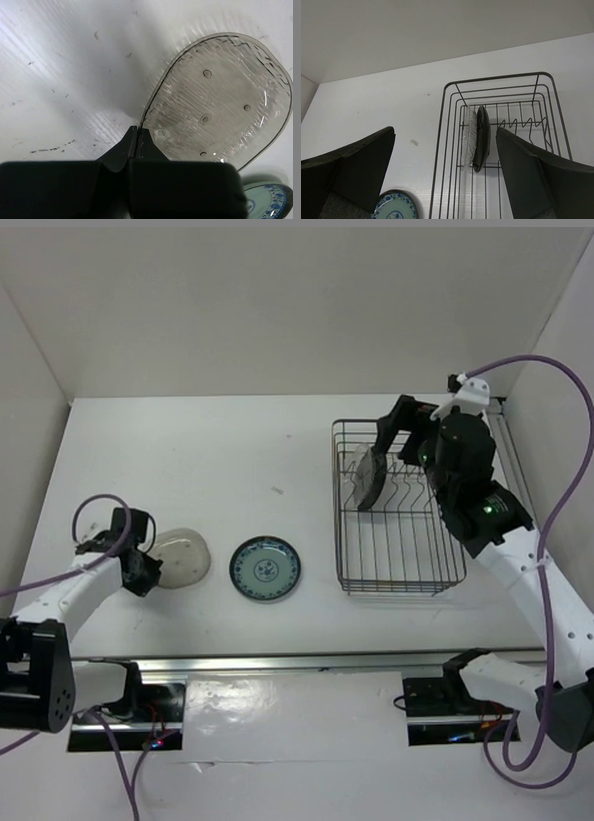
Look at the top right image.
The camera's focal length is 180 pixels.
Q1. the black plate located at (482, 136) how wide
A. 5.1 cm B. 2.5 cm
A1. B

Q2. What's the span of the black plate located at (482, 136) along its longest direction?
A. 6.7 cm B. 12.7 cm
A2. B

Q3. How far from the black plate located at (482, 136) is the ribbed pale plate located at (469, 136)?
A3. 2.7 cm.

